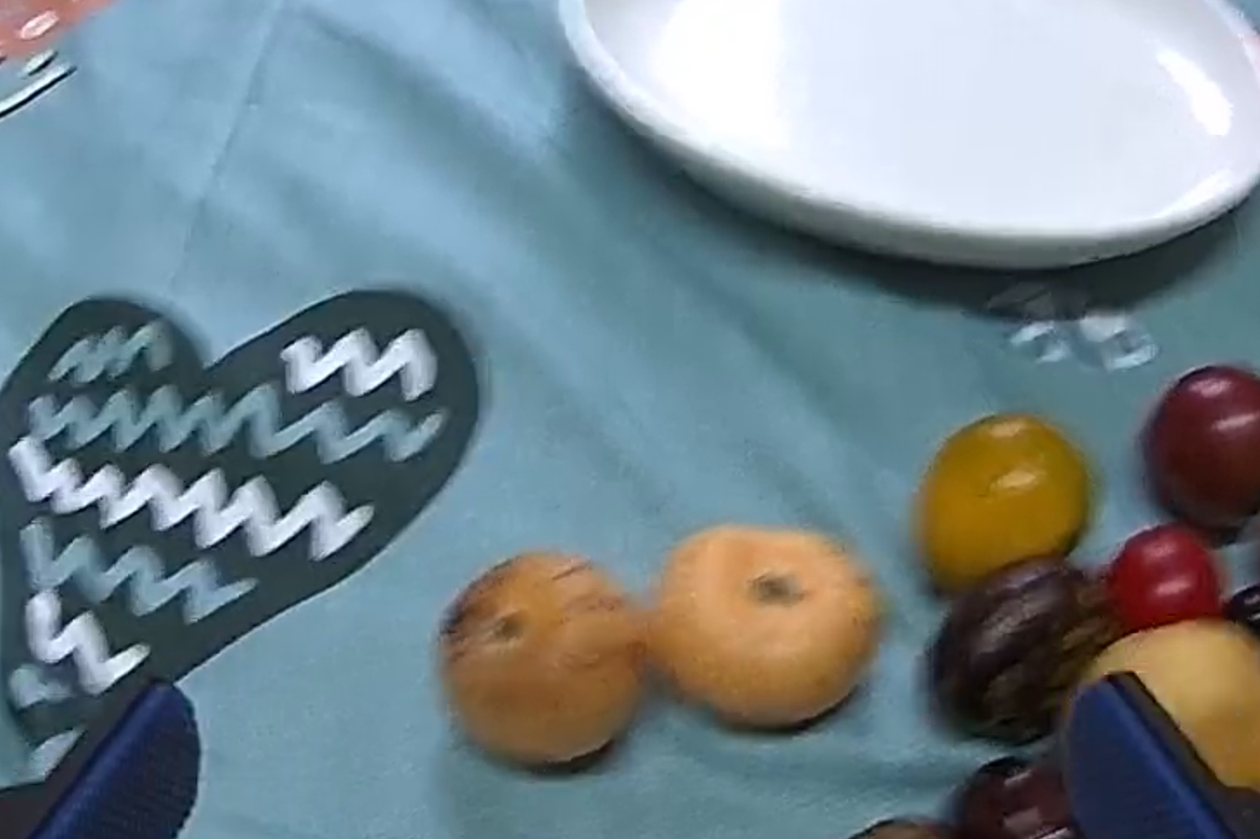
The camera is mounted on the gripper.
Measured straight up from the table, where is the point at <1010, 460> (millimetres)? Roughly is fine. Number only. 33
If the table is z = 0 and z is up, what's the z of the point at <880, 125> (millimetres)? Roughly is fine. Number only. 0
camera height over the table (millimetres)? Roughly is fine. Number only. 203
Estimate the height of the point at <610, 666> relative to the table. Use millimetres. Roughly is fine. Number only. 26
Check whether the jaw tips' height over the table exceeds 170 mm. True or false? false
